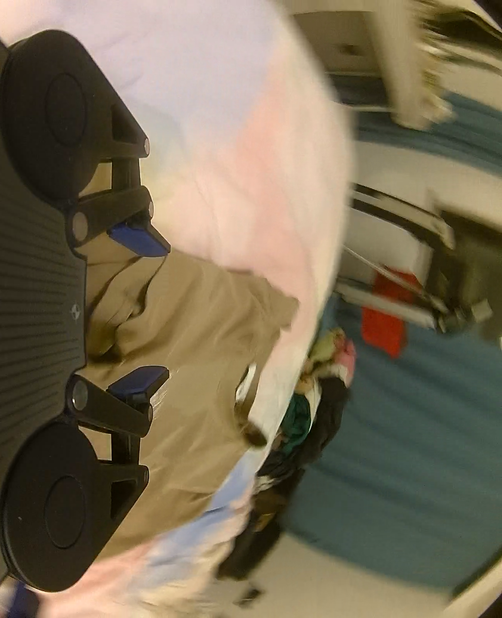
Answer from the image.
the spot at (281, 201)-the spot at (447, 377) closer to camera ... The spot at (281, 201)
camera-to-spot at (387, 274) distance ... 106.4 cm
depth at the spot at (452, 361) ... 115.5 cm
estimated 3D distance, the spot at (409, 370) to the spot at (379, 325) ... 43.1 cm
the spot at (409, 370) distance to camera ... 128.7 cm
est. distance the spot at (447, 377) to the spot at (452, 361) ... 8.7 cm
